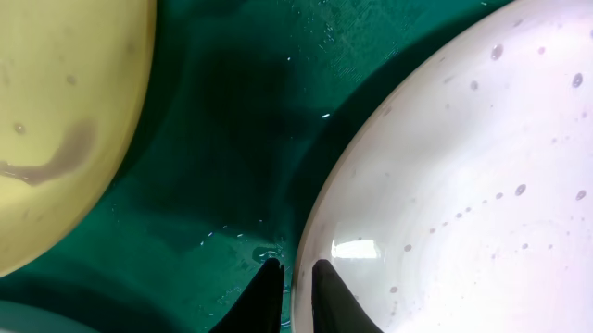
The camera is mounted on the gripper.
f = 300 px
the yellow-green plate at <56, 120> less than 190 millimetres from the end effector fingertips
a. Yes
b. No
a

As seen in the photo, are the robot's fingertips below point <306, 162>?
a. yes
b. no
a

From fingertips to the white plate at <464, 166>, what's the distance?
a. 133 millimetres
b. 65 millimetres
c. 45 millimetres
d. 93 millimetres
b

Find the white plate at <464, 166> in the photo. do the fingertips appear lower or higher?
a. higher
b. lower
b

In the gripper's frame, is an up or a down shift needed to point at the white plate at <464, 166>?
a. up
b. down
a

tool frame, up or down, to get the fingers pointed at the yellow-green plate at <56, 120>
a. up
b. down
a

